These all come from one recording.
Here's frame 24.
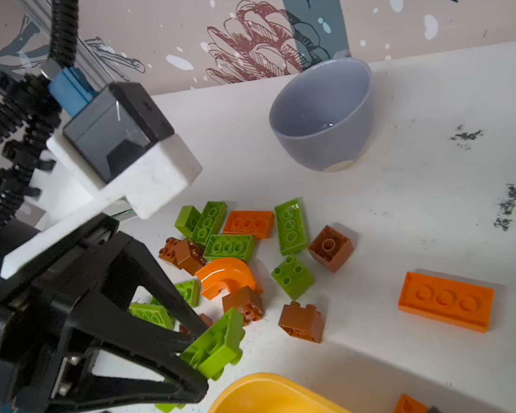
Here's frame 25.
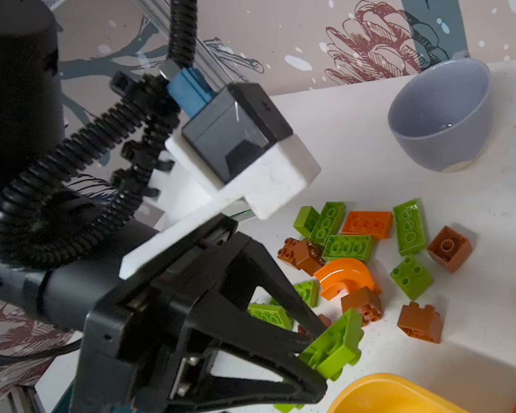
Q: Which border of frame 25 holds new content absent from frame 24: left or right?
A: Left
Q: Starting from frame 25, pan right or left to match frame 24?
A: Right
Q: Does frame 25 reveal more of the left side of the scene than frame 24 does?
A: Yes
